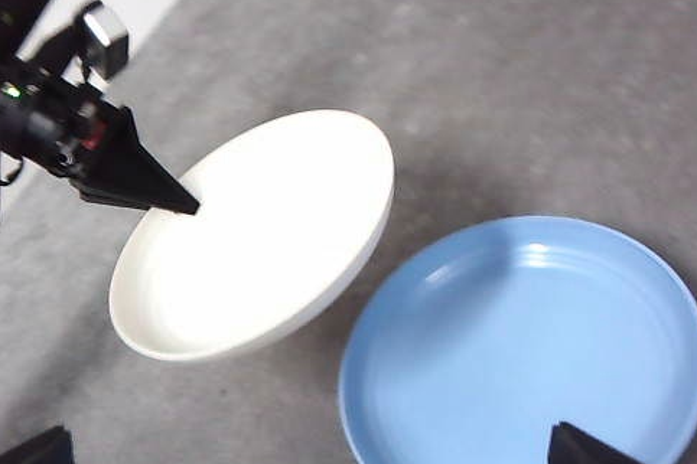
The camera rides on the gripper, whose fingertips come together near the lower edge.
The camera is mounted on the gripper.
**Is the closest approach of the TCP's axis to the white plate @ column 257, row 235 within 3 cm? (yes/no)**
no

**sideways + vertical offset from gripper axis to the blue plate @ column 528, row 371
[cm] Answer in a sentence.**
To line the gripper up with the blue plate @ column 528, row 371 in its own frame, it should move 12.5 cm to the right and 10.8 cm down.

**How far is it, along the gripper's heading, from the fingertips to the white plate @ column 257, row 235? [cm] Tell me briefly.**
The white plate @ column 257, row 235: 31.1 cm.

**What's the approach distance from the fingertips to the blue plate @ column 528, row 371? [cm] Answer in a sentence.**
I'd say 22.9 cm.

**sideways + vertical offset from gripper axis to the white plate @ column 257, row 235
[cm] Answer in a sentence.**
It's 3.5 cm to the left and 5.1 cm down in the gripper's frame.

